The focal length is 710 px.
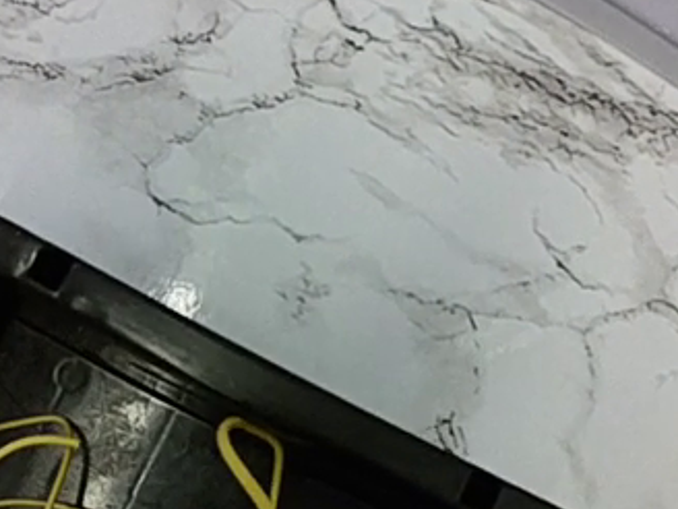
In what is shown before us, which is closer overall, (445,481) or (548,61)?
(445,481)

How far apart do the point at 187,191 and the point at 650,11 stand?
0.21 meters

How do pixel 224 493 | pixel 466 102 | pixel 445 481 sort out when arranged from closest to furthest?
pixel 445 481 → pixel 224 493 → pixel 466 102

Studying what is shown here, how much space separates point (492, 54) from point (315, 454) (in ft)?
0.57

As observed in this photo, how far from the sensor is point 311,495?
0.624ft

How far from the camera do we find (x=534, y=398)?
0.703 ft

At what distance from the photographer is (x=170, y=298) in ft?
0.67

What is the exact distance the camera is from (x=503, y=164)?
0.24 m

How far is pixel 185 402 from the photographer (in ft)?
0.63

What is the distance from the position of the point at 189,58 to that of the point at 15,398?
0.12 m

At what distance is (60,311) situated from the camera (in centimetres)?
12.6

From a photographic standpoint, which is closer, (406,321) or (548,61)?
(406,321)

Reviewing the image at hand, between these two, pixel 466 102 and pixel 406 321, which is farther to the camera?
pixel 466 102

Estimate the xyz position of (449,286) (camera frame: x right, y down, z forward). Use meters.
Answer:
(0.034, 0.010, 0.220)

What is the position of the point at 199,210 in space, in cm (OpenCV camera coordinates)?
(-4.2, -1.4, 21.3)

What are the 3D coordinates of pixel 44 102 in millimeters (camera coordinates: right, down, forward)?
(-94, -51, 214)

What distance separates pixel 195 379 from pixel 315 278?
92 millimetres

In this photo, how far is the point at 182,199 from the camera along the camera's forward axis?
8.38 inches

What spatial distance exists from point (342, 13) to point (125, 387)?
14.6 centimetres

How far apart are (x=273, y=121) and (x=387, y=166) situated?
0.128 ft

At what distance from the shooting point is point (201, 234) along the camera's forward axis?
211 millimetres

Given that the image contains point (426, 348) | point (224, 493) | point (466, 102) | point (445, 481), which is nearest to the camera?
point (445, 481)

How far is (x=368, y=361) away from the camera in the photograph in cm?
20.8
